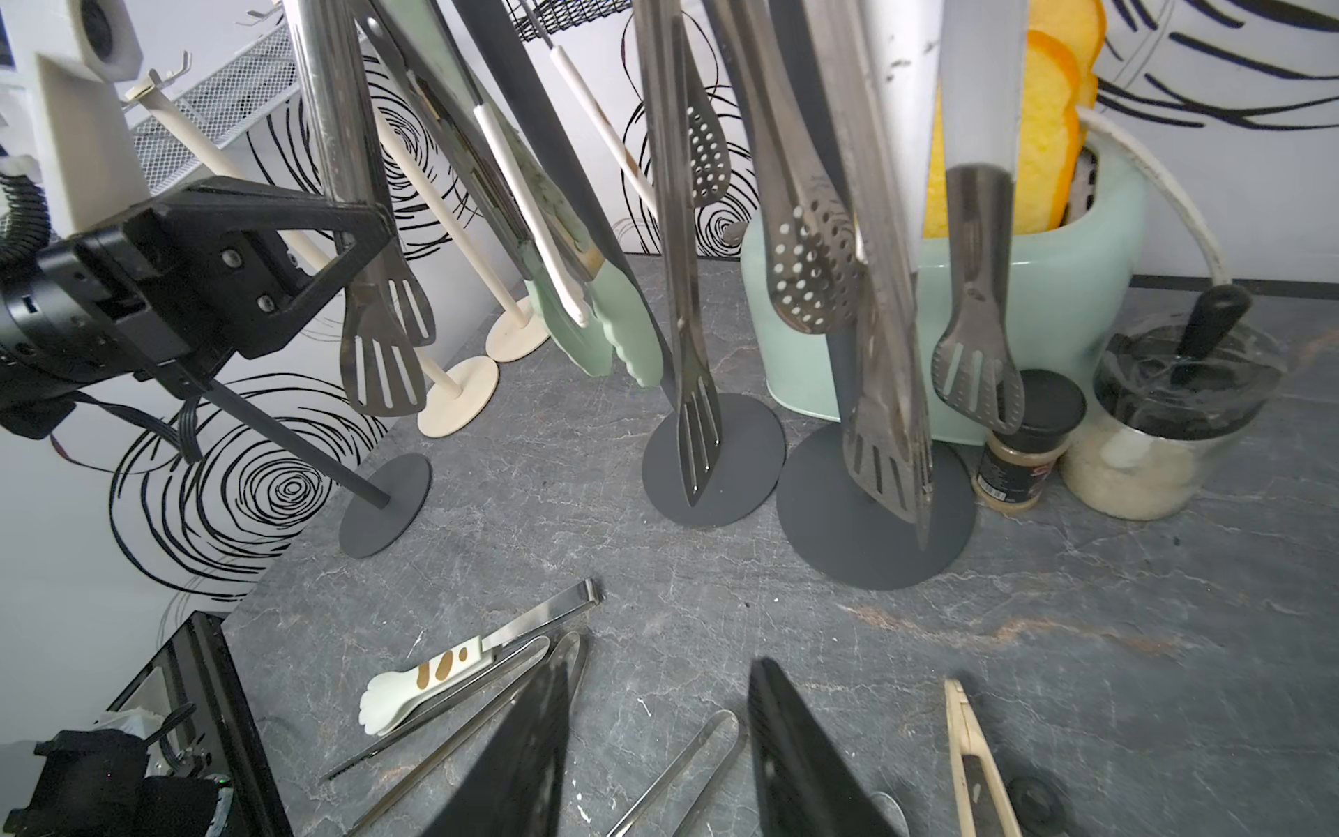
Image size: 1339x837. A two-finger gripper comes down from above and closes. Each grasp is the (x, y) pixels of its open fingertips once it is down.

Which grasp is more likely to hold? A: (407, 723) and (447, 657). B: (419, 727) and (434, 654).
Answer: B

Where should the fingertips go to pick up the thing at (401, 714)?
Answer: [[440, 640], [454, 719]]

